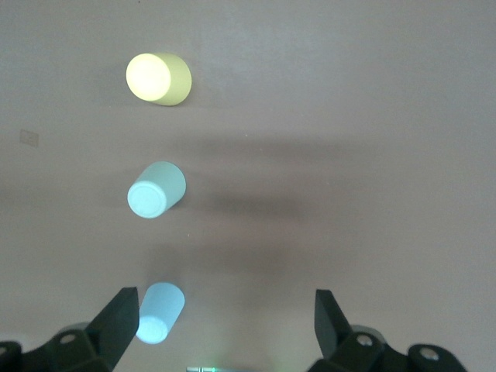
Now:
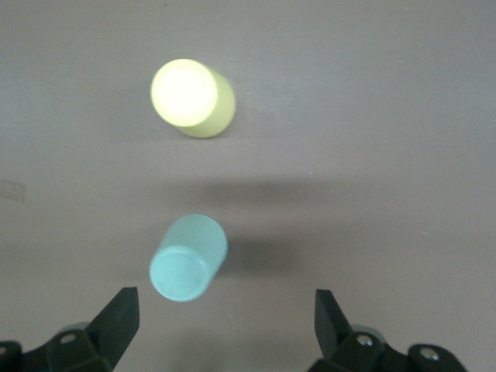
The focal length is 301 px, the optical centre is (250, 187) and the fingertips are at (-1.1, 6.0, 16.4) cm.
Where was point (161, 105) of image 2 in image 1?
[132, 85]
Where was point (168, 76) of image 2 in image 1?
[136, 65]
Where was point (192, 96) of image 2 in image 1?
[153, 80]
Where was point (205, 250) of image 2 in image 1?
[165, 185]
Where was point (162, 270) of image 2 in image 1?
[135, 196]
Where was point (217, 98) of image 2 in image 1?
[171, 82]
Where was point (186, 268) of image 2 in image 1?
[151, 196]
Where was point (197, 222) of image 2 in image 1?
[163, 167]
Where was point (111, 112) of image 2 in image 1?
[101, 83]
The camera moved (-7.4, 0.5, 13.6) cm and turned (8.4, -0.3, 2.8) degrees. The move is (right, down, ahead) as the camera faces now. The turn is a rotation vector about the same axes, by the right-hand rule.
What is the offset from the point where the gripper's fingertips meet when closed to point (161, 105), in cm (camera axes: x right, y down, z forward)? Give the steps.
In image 1: (132, 85)
Lens distortion: small
Corrected for the turn = (132, 85) rotated by (-8.4, 0.3, -2.8) degrees = (134, 138)
Shift in y = 138 − 105 = 33 px
Pixels from centre = 138 − 187 = -49 px
Depth = (focal length × move down − pixels from centre × move ahead) ÷ shift = (301 × 0.5 − (-49) × 13.6) ÷ 33 = (150.5 − (-666.4)) ÷ 33 = 816.9 ÷ 33 = 24.8 cm
Right of the camera = (x − centre x) × depth ÷ focal length = (161 − 250) × 24.8 ÷ 301 = -7.3 cm
Down from the camera = (y − centre y) × depth ÷ focal length = (105 − 187) × 24.8 ÷ 301 = -6.8 cm
Offset = (right, down, depth) − fingertips = (-7.3, -6.8, 24.8) − (-1.1, 6.0, 16.4) = (-6.2, -12.8, 8.4) cm
Between the fingers? no
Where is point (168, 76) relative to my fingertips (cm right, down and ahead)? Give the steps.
In image 1: (136, 65)
Lens distortion: small
Corrected for the turn = (136, 65) rotated by (-8.4, 0.3, -2.8) degrees = (138, 119)
Shift in y = 119 − 76 = 43 px
Pixels from centre = 119 − 187 = -68 px
Depth = (focal length × move down − pixels from centre × move ahead) ÷ shift = (301 × 0.5 − (-68) × 13.6) ÷ 43 = (150.5 − (-924.8)) ÷ 43 = 1075.3 ÷ 43 = 25.0 cm
Right of the camera = (x − centre x) × depth ÷ focal length = (168 − 250) × 25.0 ÷ 301 = -6.8 cm
Down from the camera = (y − centre y) × depth ÷ focal length = (76 − 187) × 25.0 ÷ 301 = -9.2 cm
Offset = (right, down, depth) − fingertips = (-6.8, -9.2, 25.0) − (-1.1, 6.0, 16.4) = (-5.7, -15.2, 8.6) cm
Between the fingers? no
